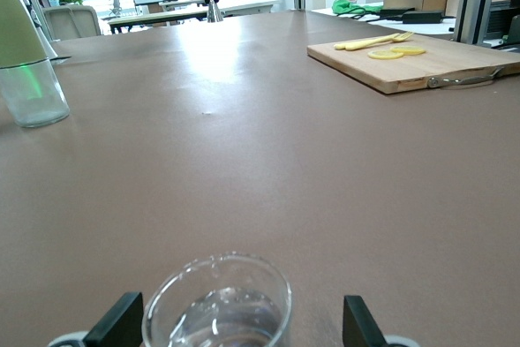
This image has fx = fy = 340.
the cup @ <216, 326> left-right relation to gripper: left
